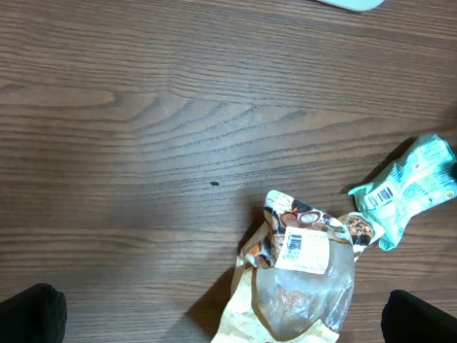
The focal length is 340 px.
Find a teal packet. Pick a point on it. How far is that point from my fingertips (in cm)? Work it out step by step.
Where the fingertips would meet: at (218, 305), depth ≈ 9.5 cm
Teal packet: at (413, 185), depth ≈ 33.9 cm
Ahead = object depth − fingertip depth = 33.9 − 9.5 = 24.4 cm
Right of the fingertips ≈ 19.6 cm
Down from the fingertips ≈ -3.4 cm
Straight-line distance = √(ahead² + right² + down²) = √(24.4² + 19.6² + (-3.4)²) = 31.5 cm
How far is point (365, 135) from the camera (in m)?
0.357
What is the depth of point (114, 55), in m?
0.296
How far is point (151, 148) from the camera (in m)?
0.307
